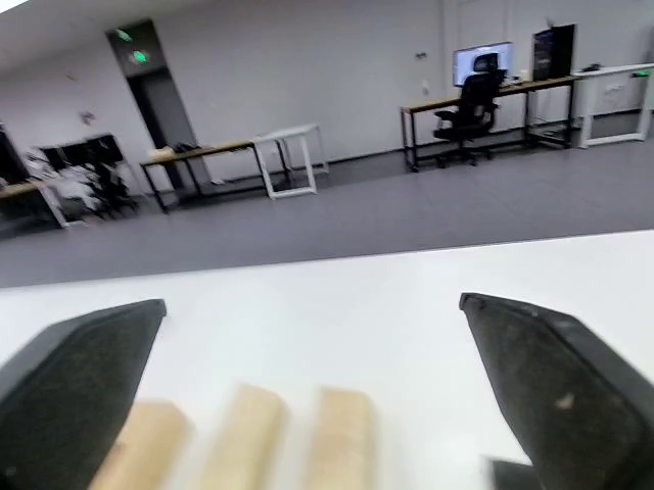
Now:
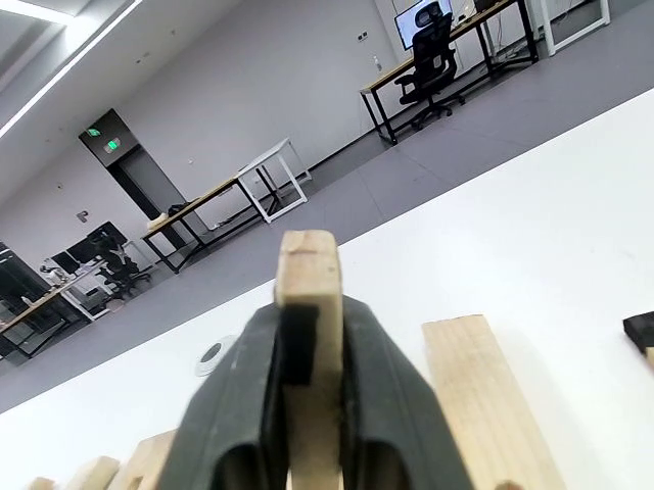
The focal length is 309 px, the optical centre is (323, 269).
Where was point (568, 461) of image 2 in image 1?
out of view
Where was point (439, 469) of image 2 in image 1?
on the gripper
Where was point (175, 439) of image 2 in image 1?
on the gripper
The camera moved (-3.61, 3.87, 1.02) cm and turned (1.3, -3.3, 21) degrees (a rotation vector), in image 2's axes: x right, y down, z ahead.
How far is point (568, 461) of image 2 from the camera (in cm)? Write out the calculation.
Same point in image 1: out of view, so can't triangulate
Estimated depth ≈ 12.3 cm
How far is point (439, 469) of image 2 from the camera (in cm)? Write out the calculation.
Same point in image 1: it moves with the camera, so can't triangulate
Estimated depth ≈ 4.9 cm
